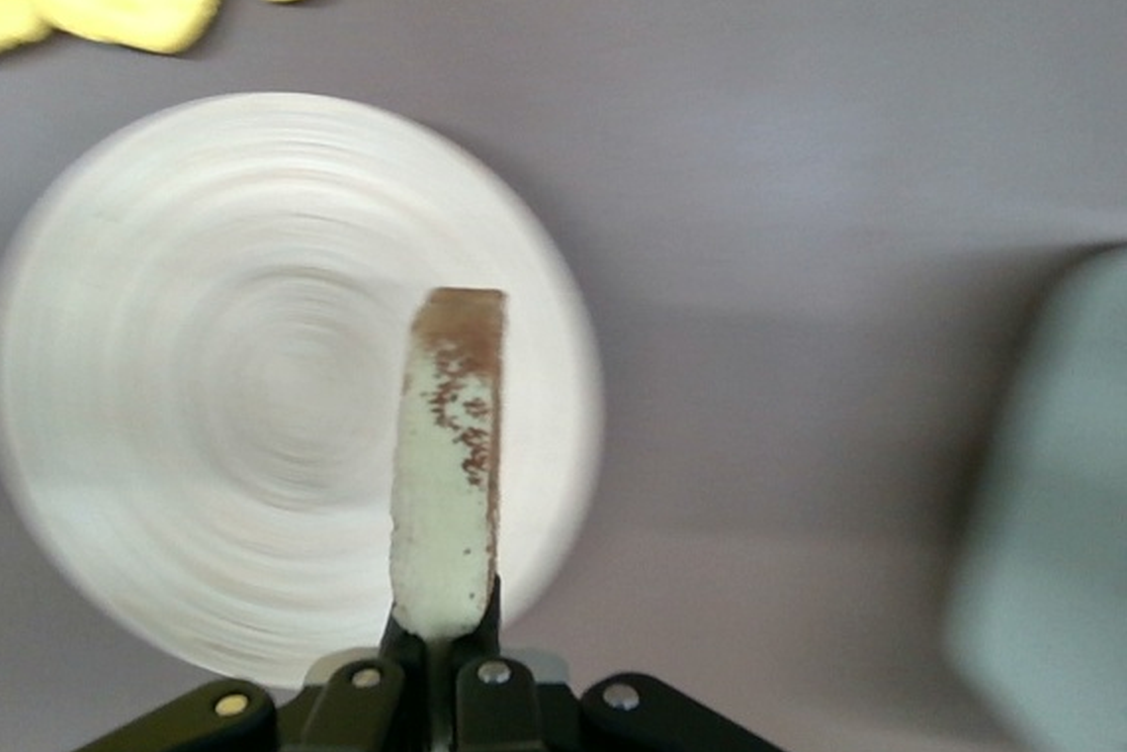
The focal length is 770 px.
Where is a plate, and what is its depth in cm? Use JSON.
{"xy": [210, 291], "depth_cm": 39.3}
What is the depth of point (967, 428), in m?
0.395
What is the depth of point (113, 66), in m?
0.393
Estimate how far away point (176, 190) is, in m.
0.371
